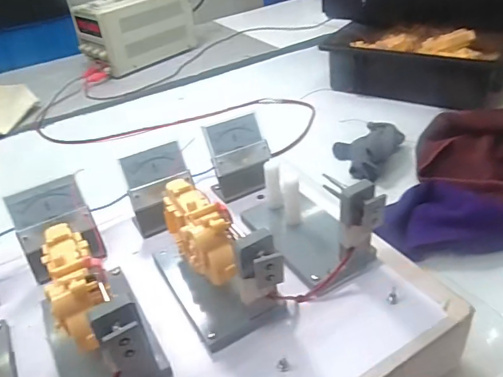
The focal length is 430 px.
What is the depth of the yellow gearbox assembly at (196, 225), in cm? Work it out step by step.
Edge pixels: (176, 179), (229, 281)
Physical size ≈ 9.0 cm
Apparent size = sqrt((229 - 176)^2 + (281 - 179)^2) = 115 px
Depth = focal length * physical size / apparent size = 430 * 9.0 / 115 = 33.7 cm
